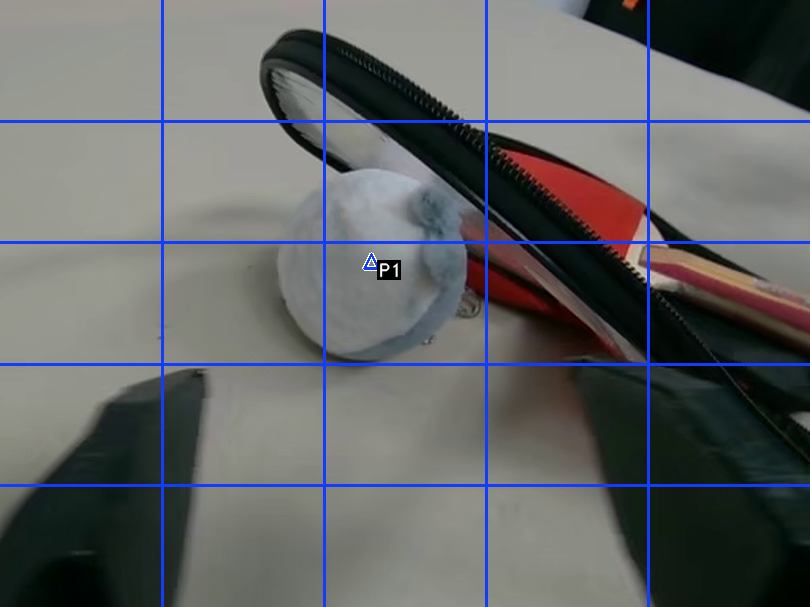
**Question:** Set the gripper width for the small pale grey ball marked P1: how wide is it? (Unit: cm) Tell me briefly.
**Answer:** The small pale grey ball marked P1: about 6.5 cm.

